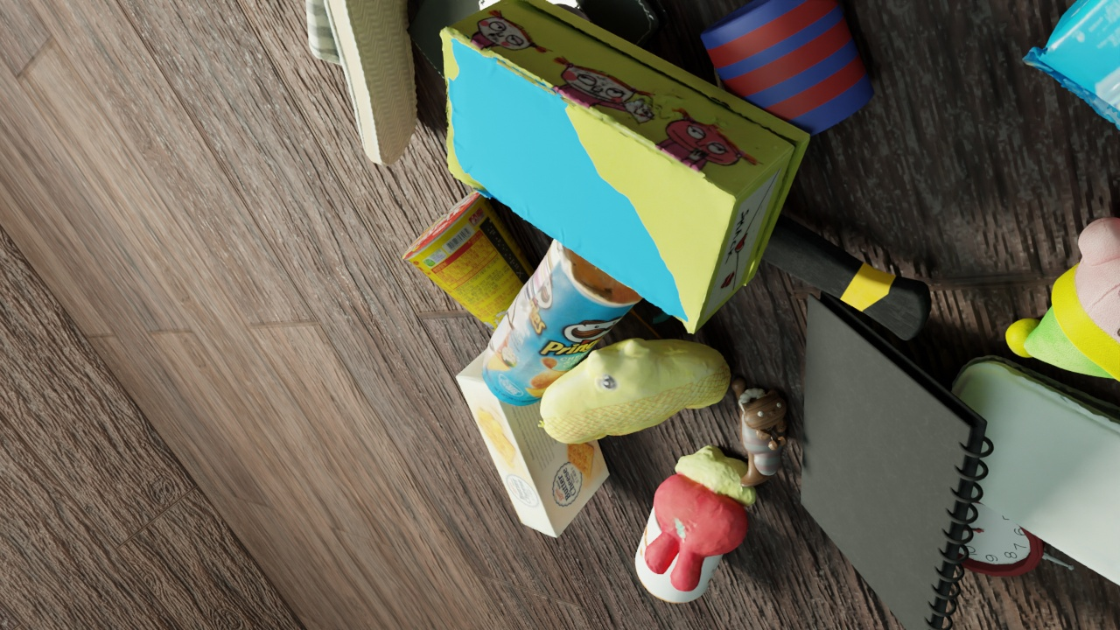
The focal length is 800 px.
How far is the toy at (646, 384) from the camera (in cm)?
68.0
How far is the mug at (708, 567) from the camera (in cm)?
82.0
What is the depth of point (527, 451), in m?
0.82
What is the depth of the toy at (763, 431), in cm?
68.9
